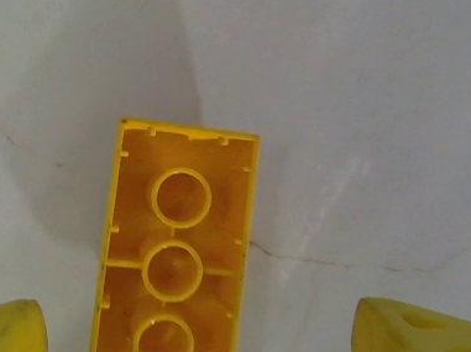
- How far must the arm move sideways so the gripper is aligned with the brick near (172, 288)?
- Left 0.6 cm
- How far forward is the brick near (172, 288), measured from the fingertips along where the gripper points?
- Approximately 1.3 cm
